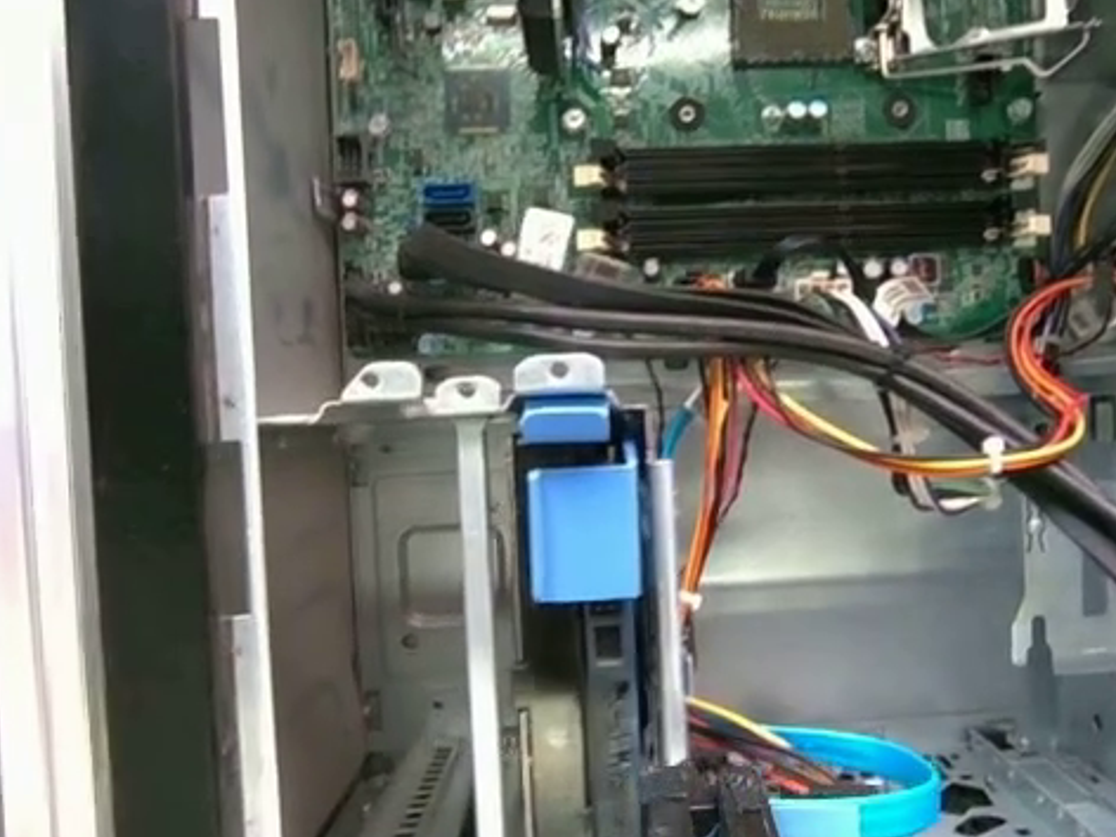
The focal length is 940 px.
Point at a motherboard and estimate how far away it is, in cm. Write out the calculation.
Location: (604, 60)
Opposite edges: (334, 98), (1034, 98)
Size in pixels = 1034 - 334 = 700 px
True size ≈ 24.3 cm
Distance = focal length · true size / size in pixels = 940 · 24.3 / 700 = 32.6 cm
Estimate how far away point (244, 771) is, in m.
0.17
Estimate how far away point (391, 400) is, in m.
0.18
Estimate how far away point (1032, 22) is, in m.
0.31
